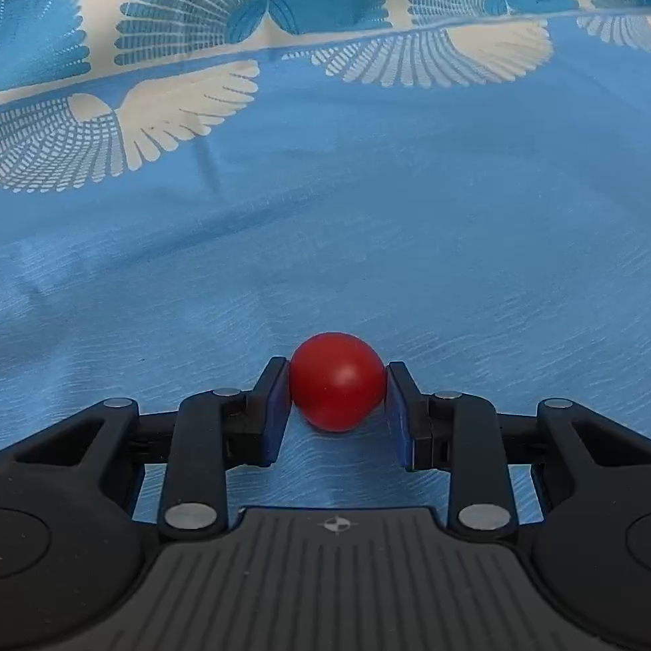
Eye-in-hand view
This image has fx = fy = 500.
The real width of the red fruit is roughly 25 millimeters.
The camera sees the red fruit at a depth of 125 millimeters.
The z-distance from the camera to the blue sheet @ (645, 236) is 202 millimeters.
